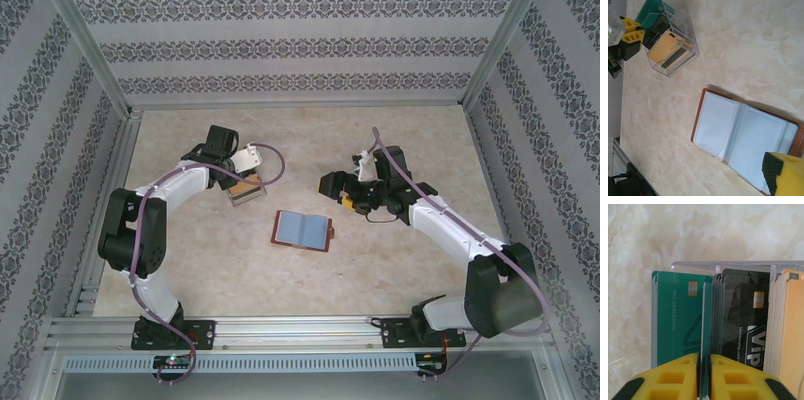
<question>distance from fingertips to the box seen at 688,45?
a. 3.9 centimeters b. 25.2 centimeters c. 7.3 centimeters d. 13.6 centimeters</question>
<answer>b</answer>
